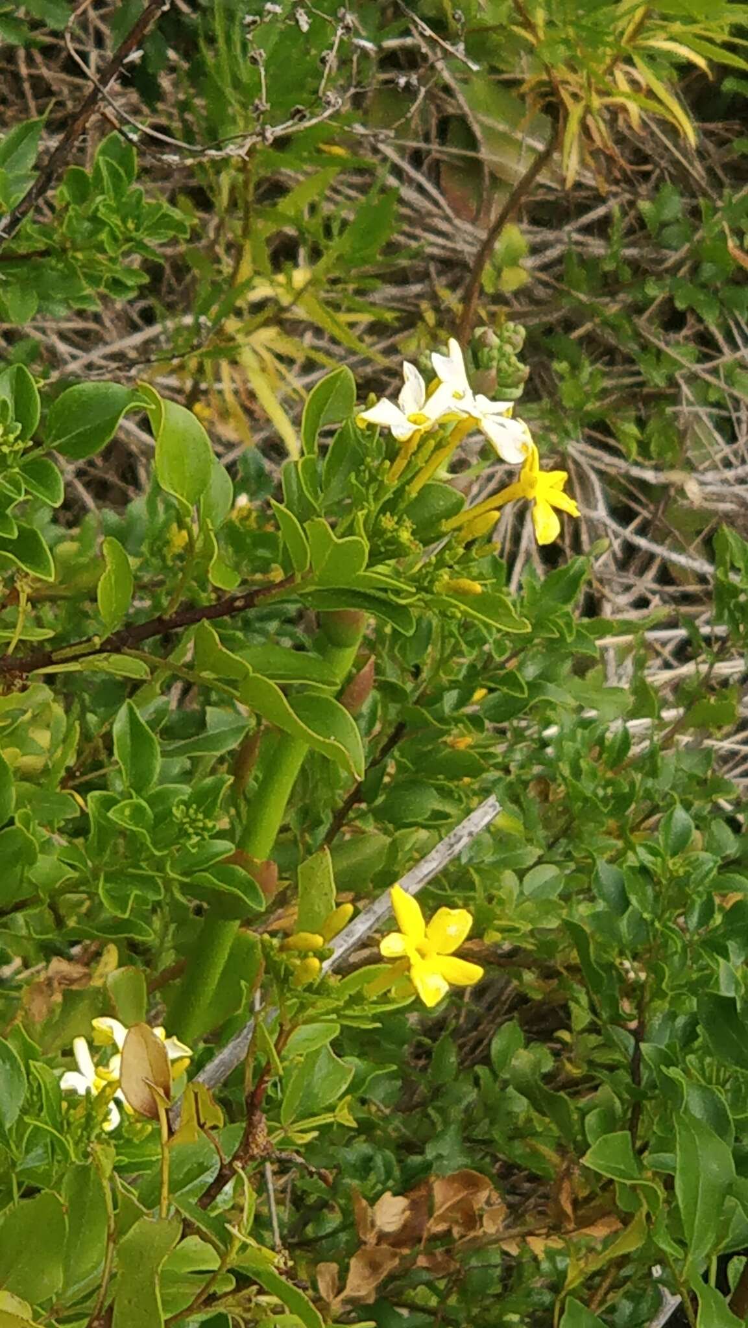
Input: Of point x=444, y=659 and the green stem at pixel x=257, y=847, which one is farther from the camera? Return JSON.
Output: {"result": "point x=444, y=659"}
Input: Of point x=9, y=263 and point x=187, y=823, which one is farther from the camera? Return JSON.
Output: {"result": "point x=9, y=263"}
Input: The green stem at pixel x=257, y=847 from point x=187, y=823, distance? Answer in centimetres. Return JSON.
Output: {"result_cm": 5.0}
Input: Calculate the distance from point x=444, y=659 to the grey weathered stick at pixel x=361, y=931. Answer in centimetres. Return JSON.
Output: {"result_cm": 21.7}
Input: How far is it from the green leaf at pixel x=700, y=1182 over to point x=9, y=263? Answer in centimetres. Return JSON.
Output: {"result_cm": 61.8}
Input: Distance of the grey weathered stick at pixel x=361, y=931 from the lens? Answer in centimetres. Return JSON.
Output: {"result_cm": 85.0}
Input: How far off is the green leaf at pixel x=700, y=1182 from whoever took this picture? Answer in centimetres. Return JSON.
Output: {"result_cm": 79.8}
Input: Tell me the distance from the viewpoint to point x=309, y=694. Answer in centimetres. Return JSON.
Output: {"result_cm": 74.7}
